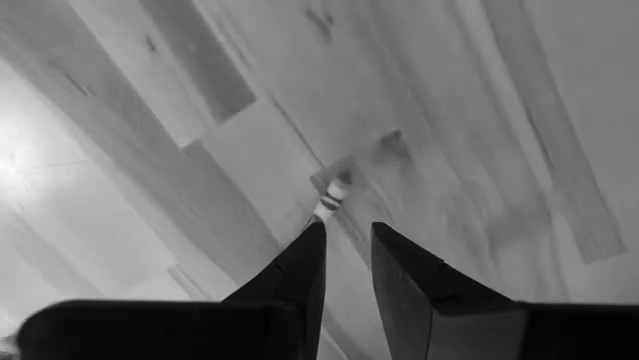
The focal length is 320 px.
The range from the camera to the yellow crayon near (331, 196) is 14.2 cm.
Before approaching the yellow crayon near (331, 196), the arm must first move 0.6 cm to the left and 0.1 cm up.
